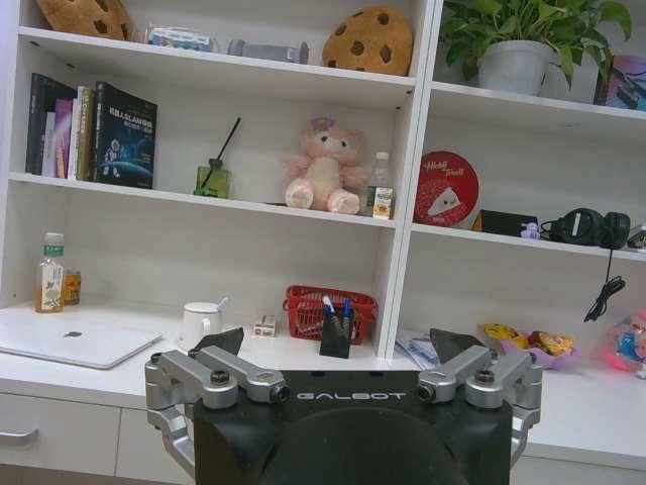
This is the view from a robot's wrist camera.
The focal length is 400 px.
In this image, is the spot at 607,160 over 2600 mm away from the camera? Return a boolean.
False
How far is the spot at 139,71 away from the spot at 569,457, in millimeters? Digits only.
1313
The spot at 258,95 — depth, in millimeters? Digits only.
1159
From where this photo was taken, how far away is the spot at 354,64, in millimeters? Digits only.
1047
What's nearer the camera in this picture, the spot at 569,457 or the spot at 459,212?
spot at 569,457
